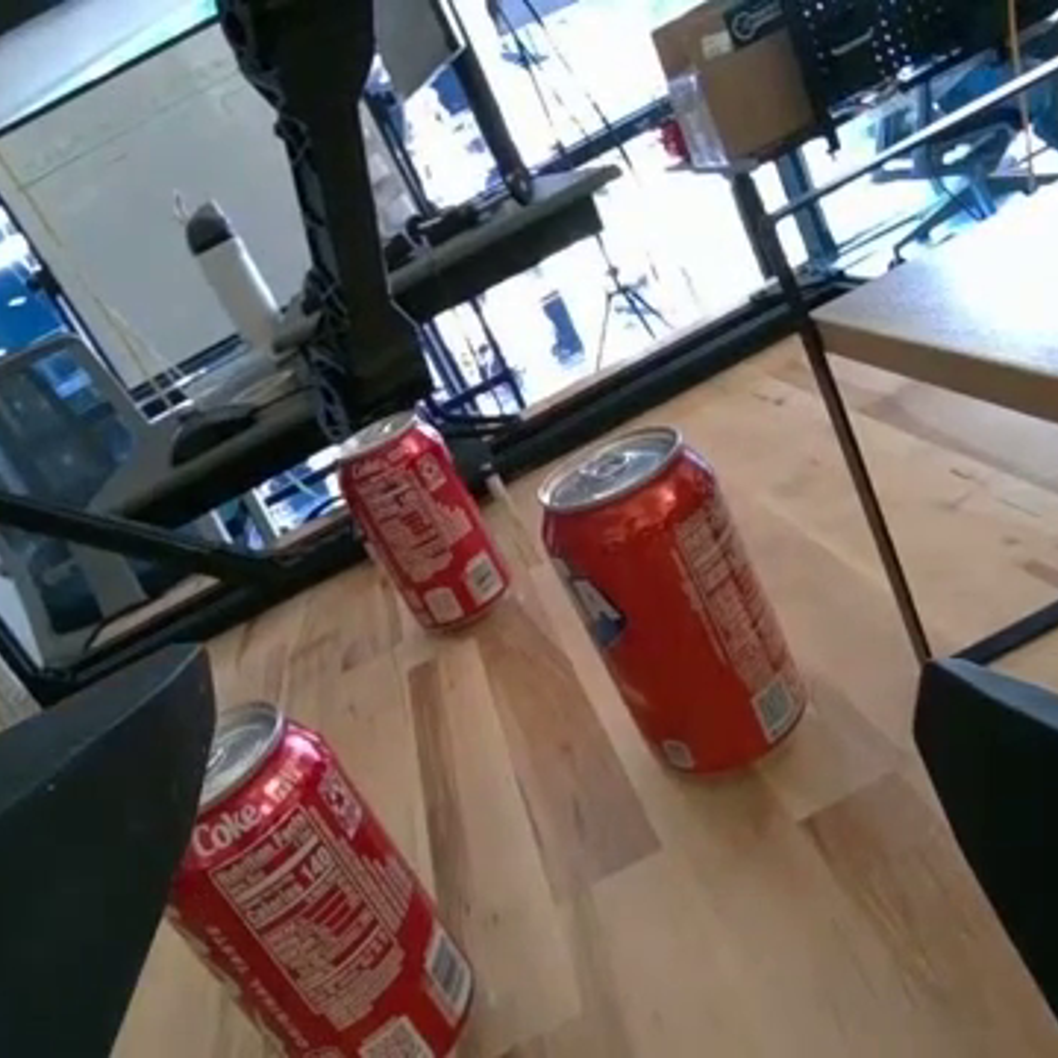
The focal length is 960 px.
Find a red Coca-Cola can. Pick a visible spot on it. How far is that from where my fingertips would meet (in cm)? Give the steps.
Where the fingertips would meet: pixel (592, 696), depth ≈ 10.9 cm
Red Coca-Cola can: pixel (298, 912), depth ≈ 27.0 cm
Forward = object depth - fingertip depth = 27.0 - 10.9 = 16.1 cm
Right of the fingertips ≈ -6.7 cm
Down from the fingertips ≈ 8.9 cm
Straight-line distance = sqrt(forward^2 + right^2 + down^2) = sqrt(16.1^2 + (-6.7)^2 + 8.9^2) = 19.6 cm
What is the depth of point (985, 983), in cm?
24.9
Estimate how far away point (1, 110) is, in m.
3.222
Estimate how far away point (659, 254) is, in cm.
340.2
